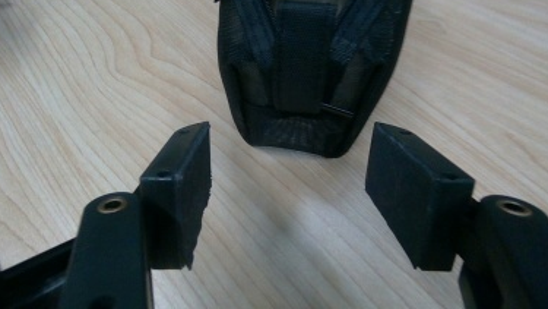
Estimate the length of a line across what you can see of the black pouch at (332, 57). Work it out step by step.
True size ≈ 7.0 cm
Edge pixels: (219, 57), (396, 57)
Size in the image = 396 - 219 = 177 px
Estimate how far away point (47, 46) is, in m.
0.230
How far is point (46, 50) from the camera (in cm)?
22.7
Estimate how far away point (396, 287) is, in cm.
12.6
